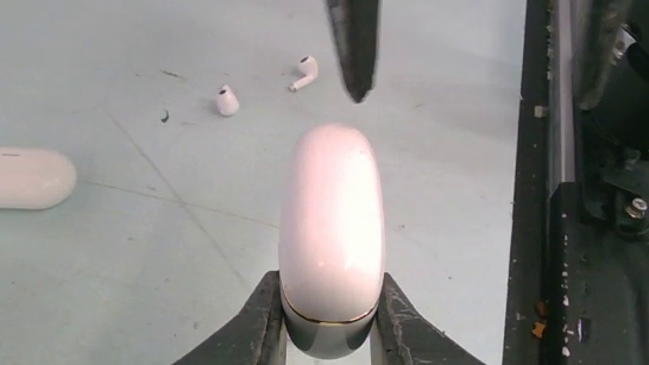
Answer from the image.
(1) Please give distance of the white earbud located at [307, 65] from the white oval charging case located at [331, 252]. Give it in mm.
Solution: 321 mm
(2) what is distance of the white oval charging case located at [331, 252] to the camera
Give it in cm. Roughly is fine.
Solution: 10 cm
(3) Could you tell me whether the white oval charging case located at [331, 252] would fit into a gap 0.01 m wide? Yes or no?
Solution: no
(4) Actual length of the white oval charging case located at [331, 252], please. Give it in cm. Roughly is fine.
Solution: 5 cm
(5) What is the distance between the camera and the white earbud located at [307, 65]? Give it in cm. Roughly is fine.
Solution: 40 cm
